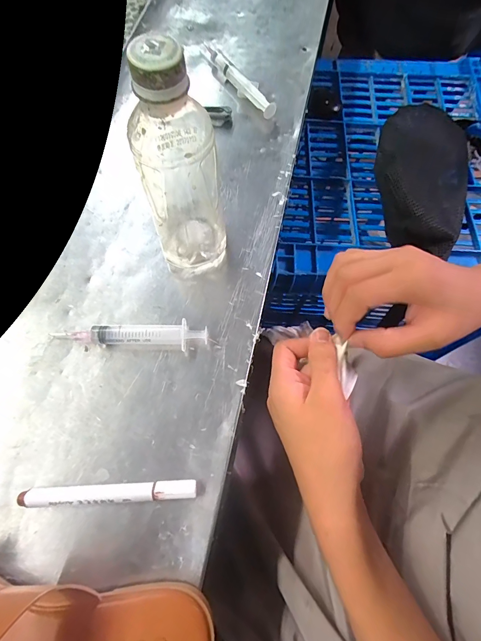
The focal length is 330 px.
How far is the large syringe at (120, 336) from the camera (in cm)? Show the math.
Edges: (50, 335), (208, 335)
Real size parallel to the image plane: about 13.7 cm
Size in the image = 208 - 50 = 158 px
Depth = focal length * real size / size in the image = 330 * 13.7 / 158 = 28.6 cm
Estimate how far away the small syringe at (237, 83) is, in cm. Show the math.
Edges: (202, 47), (273, 115)
Real size parallel to the image plane: about 12.2 cm
Size in the image = sqrt((273 - 202)^2 + (115 - 47)^2) = 98 px
Depth = focal length * real size / size in the image = 330 * 12.2 / 98 = 41.1 cm
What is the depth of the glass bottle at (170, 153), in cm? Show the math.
Edges: (145, 33), (206, 272)
Real size parallel to the image plane: about 18.3 cm
Size in the image = sqrt((206 - 145)^2 + (272 - 33)^2) = 247 px
Depth = focal length * real size / size in the image = 330 * 18.3 / 247 = 24.4 cm
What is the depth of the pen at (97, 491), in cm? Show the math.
Edges: (17, 499), (197, 489)
Real size parallel to the image plane: about 13.3 cm
Size in the image = sqrt((197 - 17)^2 + (499 - 489)^2) = 180 px
Depth = focal length * real size / size in the image = 330 * 13.3 / 180 = 24.4 cm
